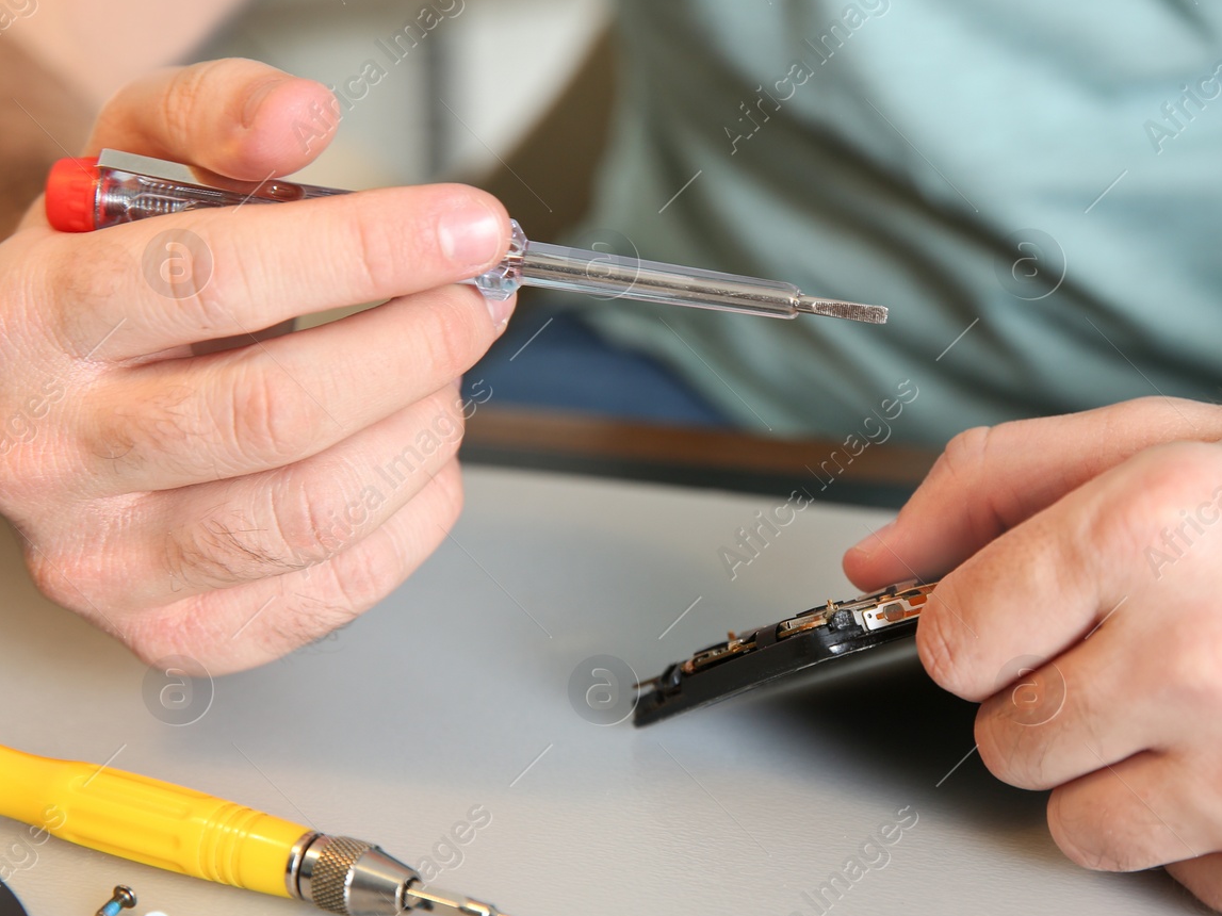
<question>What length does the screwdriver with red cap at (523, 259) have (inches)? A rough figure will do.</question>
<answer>Best guess, 6 inches.</answer>
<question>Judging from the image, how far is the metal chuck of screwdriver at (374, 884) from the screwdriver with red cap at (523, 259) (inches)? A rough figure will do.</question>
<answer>Looks like 4 inches.</answer>
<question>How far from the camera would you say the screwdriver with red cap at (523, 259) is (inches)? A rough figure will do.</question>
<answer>Roughly 10 inches from the viewpoint.</answer>
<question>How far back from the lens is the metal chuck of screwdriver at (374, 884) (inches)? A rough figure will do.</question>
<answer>Close to 8 inches.</answer>
